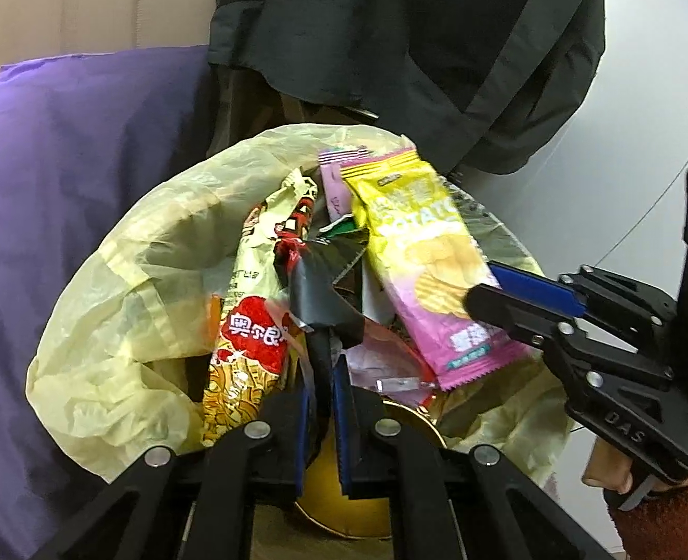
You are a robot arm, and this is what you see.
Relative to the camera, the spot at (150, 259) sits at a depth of 11.1 cm.
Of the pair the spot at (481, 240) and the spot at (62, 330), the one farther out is the spot at (481, 240).
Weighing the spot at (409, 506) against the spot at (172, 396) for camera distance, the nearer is the spot at (409, 506).
